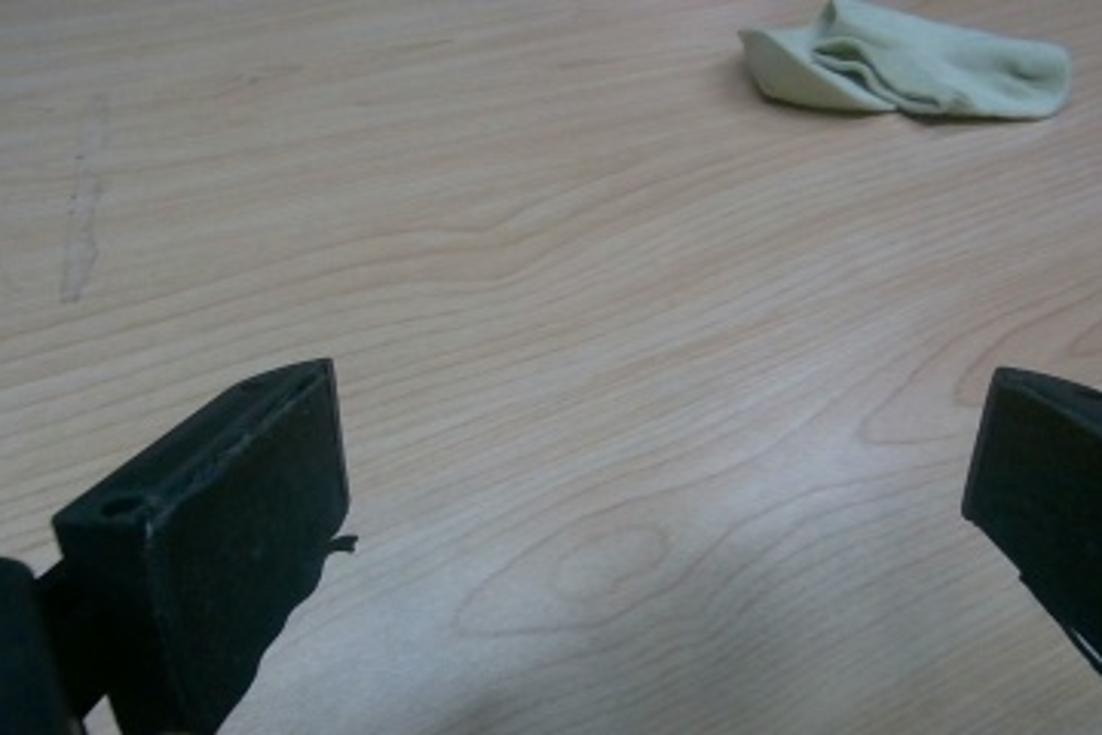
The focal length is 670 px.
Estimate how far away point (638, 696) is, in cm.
11.4
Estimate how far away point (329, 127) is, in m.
0.264
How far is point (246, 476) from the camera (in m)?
0.070
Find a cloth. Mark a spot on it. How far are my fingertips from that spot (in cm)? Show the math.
Where the fingertips would meet: pixel (654, 406), depth ≈ 11.2 cm
Cloth: pixel (877, 59), depth ≈ 26.9 cm
Ahead = object depth − fingertip depth = 26.9 − 11.2 = 15.7 cm
Right of the fingertips ≈ 10.6 cm
Down from the fingertips ≈ -13.2 cm
Distance = √(ahead² + right² + down²) = √(15.7² + 10.6² + (-13.2)²) = 23.1 cm
